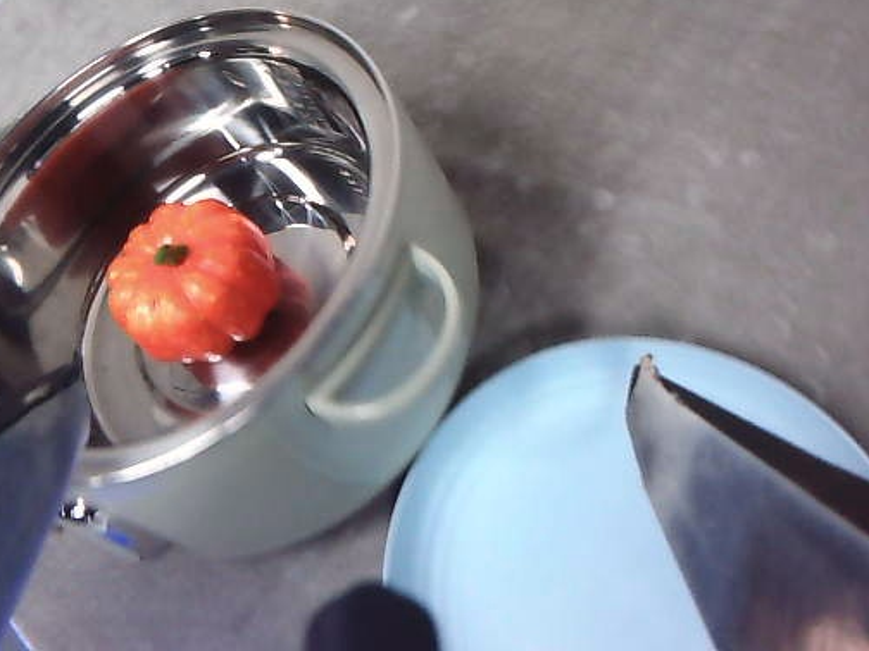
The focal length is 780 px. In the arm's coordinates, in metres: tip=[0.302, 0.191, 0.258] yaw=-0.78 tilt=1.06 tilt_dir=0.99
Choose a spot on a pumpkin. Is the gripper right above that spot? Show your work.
Pumpkin: pixel (192, 281)
Going straight down, the gripper lands at: (548, 646)
Offset right in the picture ≈ -0.127 m
Offset up in the picture ≈ 0.135 m
Picture right, in the arm's axes = (cos(yaw), sin(yaw)) = (cos(-0.78), sin(-0.78)) = (0.711, -0.703)
Picture up, in the arm's axes = (-sin(yaw), cos(yaw)) = (0.703, 0.711)
Move = offset right × picture right + offset up × picture up = -0.127 × (0.711, -0.703) + 0.135 × (0.703, 0.711) = (0.005, 0.185) m
Goal = tip + move = (0.302, 0.191) + (0.005, 0.185) = (0.307, 0.376) m
Length of the move = √(0.005² + 0.185²) = 0.185 m
Lined up (within 0.02 m)? 0.185 ≥ 0.02, so no
